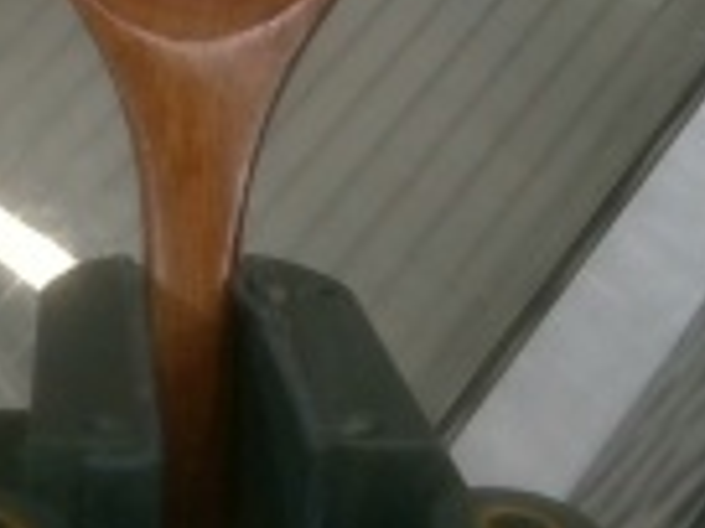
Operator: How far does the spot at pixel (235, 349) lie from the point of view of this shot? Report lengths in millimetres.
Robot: 91 millimeters.
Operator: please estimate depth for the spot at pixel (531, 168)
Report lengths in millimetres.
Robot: 270 millimeters.
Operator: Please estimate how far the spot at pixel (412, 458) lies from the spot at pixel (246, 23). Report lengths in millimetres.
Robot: 33 millimeters.
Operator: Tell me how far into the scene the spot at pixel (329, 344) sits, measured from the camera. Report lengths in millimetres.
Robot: 86 millimeters.
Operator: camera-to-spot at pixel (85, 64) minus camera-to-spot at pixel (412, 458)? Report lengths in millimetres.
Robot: 181 millimeters.
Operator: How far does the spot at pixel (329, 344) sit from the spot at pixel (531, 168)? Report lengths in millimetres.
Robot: 191 millimeters.
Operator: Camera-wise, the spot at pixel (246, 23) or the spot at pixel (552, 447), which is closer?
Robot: The spot at pixel (246, 23).
